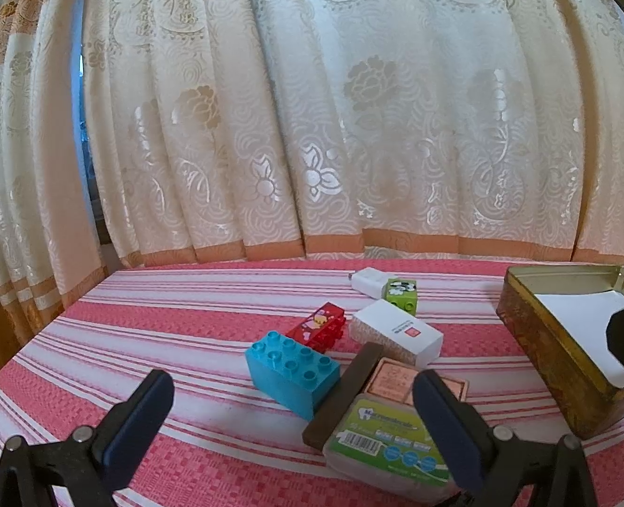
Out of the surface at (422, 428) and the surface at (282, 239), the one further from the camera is the surface at (282, 239).
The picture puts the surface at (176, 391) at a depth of 0.202 meters.
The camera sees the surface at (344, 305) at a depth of 0.317 meters.
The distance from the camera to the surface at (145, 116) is 0.372 meters.
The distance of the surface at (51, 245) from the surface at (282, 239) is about 0.399 meters.
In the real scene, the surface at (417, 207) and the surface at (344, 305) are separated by 0.194 meters, point to point.
